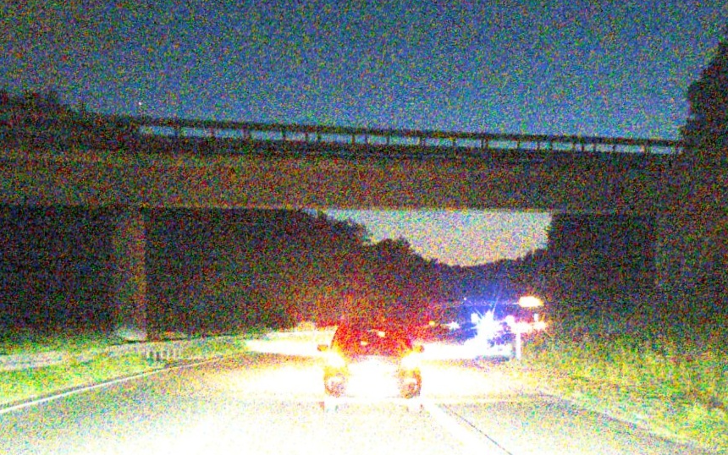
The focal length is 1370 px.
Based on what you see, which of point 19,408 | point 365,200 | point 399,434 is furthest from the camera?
point 365,200

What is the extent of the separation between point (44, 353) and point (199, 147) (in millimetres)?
17366

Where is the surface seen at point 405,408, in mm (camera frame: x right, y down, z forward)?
(734, 3008, 23731)

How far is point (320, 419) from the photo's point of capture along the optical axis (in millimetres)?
20443

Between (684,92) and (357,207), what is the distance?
75.6ft

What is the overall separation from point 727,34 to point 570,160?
20.1 metres

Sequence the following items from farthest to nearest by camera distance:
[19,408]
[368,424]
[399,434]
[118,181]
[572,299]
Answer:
1. [572,299]
2. [118,181]
3. [19,408]
4. [368,424]
5. [399,434]

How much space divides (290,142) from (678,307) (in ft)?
50.9

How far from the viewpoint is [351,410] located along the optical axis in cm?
2303

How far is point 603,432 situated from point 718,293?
28.7 meters

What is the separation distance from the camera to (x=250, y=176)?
46376mm

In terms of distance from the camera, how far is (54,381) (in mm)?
29082

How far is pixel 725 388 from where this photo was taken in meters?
23.7

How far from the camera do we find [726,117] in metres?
66.1

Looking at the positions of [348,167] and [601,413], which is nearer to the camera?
[601,413]

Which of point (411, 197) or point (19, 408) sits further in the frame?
point (411, 197)

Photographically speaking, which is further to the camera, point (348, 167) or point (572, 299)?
point (572, 299)

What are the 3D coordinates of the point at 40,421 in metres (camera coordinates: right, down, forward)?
(-4.66, 2.66, 19.37)

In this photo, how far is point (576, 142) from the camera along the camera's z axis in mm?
51870

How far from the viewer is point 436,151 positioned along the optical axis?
164 feet

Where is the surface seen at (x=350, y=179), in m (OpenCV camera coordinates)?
(-0.47, -1.61, 48.57)

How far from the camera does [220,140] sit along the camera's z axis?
45782 mm

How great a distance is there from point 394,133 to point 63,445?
33699mm
